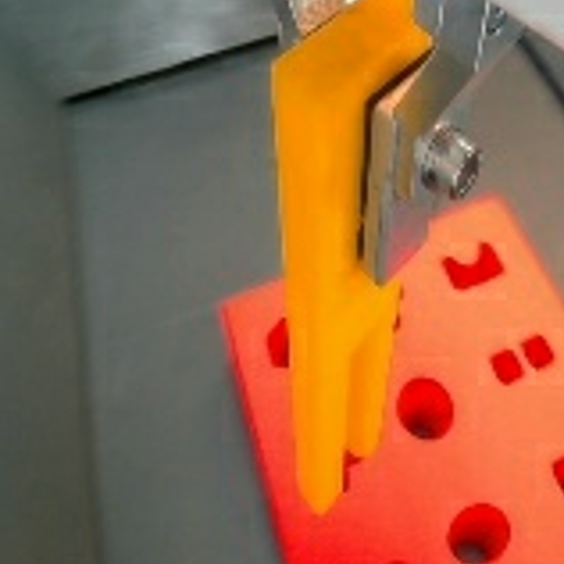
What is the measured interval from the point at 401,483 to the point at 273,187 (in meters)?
0.271

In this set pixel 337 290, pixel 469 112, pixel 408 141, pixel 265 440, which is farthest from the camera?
pixel 469 112

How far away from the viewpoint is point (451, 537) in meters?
0.326

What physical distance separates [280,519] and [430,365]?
4.95 inches

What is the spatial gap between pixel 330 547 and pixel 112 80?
0.455 metres

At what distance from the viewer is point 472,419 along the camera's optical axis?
1.133 ft

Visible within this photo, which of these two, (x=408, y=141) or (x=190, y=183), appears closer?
(x=408, y=141)

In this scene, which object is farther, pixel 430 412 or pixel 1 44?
pixel 1 44

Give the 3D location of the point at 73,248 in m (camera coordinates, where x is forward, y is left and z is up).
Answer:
(0.511, 0.184, 0.022)

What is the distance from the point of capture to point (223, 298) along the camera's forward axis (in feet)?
1.554

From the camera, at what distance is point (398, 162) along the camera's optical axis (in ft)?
0.380

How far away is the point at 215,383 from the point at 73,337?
0.117 metres

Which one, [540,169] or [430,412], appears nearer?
[430,412]

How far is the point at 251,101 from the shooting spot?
59.9cm

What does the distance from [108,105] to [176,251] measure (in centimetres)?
18.4

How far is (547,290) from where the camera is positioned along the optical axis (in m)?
0.391

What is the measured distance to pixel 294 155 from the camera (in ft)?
0.409

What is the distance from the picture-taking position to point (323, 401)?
175mm

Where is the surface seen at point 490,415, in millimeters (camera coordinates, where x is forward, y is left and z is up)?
(346, -134, -64)

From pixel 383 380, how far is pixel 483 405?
18.3cm

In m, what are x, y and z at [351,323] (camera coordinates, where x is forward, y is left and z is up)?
(0.160, -0.020, -0.009)

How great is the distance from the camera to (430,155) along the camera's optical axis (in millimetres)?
113

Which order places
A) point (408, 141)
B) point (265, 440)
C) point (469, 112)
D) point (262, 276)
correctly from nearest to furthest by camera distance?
1. point (408, 141)
2. point (265, 440)
3. point (262, 276)
4. point (469, 112)
